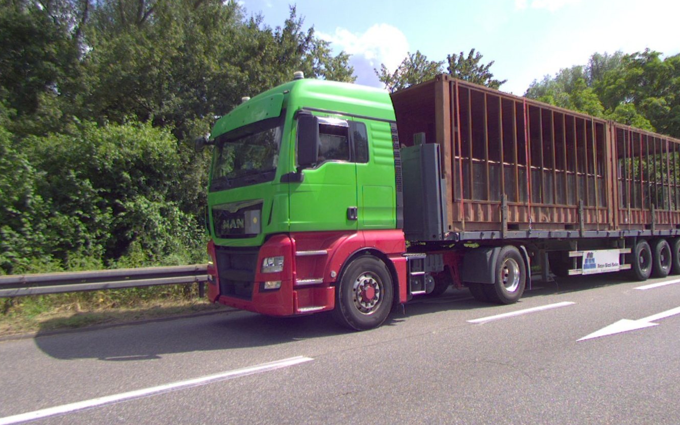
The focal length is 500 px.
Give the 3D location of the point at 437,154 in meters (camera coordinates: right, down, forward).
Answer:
(1.60, -0.91, 8.24)

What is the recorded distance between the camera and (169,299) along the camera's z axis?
8.95 m

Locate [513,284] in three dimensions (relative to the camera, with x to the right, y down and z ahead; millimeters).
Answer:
(3298, 1324, 9618)

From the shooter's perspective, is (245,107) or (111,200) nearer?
(245,107)

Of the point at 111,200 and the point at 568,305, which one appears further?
the point at 111,200

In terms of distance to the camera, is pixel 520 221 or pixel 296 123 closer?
pixel 296 123

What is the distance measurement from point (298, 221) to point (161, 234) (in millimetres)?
7086

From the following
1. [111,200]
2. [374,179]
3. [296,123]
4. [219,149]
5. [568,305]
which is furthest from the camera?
[111,200]

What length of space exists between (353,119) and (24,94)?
1762 centimetres

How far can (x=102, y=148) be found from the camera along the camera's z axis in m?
11.7

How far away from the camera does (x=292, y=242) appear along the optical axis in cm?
649

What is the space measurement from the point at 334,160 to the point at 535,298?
546 cm

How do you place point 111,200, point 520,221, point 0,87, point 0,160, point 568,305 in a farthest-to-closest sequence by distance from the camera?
point 0,87
point 111,200
point 0,160
point 520,221
point 568,305

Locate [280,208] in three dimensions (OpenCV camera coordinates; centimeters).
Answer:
(-76, -5, 649)

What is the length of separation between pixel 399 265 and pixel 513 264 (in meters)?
3.33

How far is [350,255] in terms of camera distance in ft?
22.9

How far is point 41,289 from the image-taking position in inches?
300

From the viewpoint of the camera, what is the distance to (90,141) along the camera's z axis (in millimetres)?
12058

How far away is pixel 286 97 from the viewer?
6661mm

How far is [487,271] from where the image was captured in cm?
918

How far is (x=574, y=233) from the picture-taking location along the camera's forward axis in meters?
10.7

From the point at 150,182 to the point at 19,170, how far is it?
2.90 meters

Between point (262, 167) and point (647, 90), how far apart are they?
3785cm
